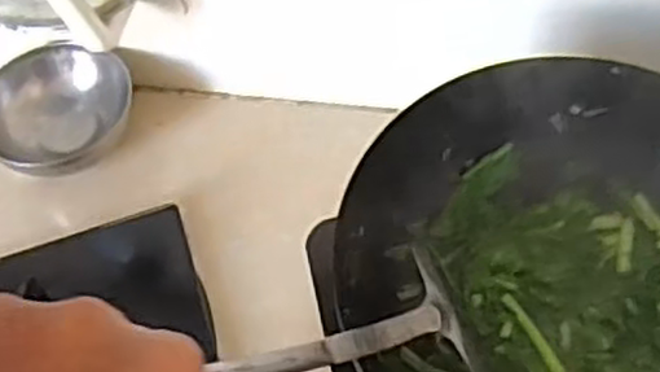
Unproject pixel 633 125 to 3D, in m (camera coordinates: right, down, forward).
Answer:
(0.190, -0.038, 0.556)

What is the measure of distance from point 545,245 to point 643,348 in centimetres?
8.6

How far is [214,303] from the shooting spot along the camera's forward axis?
0.643 meters

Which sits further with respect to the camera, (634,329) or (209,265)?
(209,265)

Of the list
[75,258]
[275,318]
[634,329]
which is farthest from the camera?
[75,258]

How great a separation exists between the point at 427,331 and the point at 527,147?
8.39 inches

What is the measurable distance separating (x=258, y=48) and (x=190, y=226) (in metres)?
0.145

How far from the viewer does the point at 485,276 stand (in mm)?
542

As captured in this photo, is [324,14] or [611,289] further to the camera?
[324,14]

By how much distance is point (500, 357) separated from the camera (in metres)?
0.516

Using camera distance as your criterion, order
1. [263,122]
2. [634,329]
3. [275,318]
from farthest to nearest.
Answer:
[263,122], [275,318], [634,329]

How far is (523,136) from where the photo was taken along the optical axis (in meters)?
0.594

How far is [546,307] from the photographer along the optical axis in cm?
53.6

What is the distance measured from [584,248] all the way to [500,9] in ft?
0.583

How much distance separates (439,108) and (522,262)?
0.119 m

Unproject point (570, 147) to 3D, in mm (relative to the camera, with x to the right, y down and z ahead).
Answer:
(157, -25, 585)

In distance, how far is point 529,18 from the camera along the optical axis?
24.34 inches

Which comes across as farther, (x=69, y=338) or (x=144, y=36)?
(x=144, y=36)

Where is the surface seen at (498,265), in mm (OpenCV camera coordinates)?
(104, 48, 555)

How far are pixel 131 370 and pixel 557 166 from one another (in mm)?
419

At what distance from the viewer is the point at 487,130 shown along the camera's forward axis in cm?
59.9

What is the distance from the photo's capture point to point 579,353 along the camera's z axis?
0.512 meters

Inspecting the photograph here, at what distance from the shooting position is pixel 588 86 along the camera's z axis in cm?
56.6
